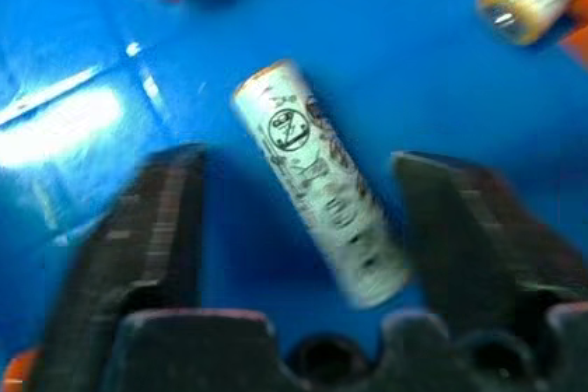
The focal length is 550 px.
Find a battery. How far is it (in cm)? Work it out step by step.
Position in the image: (329, 192)
Opposite edges: (257, 72), (390, 298)
Size in pixels = sqrt((390 - 257)^2 + (298 - 72)^2) = 262 px
Actual size: about 4.9 cm
Depth = focal length * actual size / size in pixels = 550 * 4.9 / 262 = 10.3 cm
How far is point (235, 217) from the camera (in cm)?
10.9
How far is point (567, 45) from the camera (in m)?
0.11
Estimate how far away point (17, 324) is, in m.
0.10
